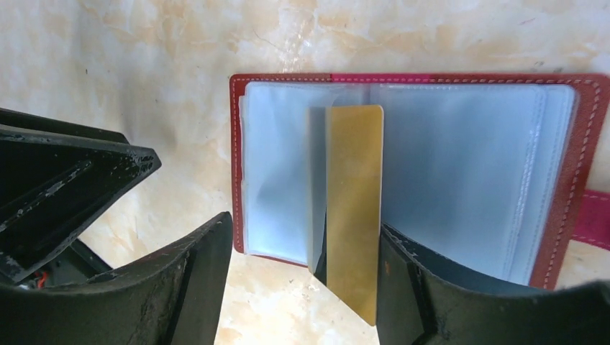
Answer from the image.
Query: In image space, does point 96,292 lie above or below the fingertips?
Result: below
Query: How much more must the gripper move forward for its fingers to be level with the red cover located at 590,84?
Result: 1.4 cm
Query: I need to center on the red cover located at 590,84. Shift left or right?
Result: right
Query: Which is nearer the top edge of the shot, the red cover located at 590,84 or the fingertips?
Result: the red cover located at 590,84
